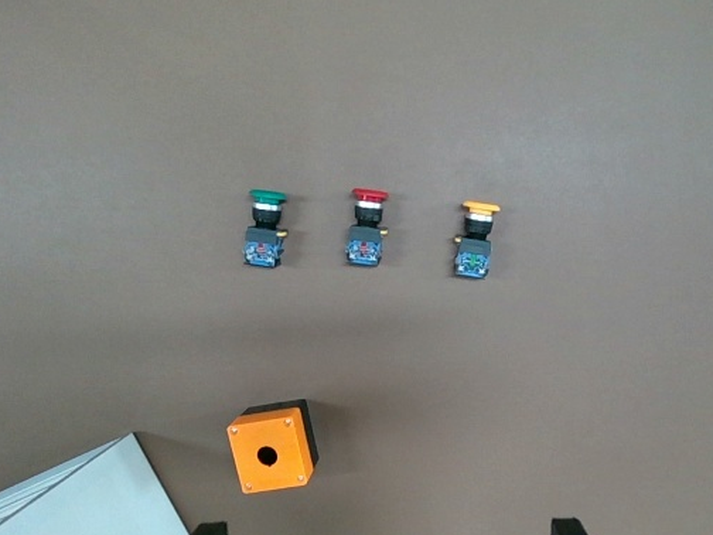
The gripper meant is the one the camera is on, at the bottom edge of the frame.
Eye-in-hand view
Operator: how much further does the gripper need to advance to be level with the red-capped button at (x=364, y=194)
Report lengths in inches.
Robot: ~16.4 in
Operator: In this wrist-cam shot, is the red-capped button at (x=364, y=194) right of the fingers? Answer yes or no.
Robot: No
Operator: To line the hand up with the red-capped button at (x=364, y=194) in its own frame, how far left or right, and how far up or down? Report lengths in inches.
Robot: 1.9 in to the left and 6.0 in up
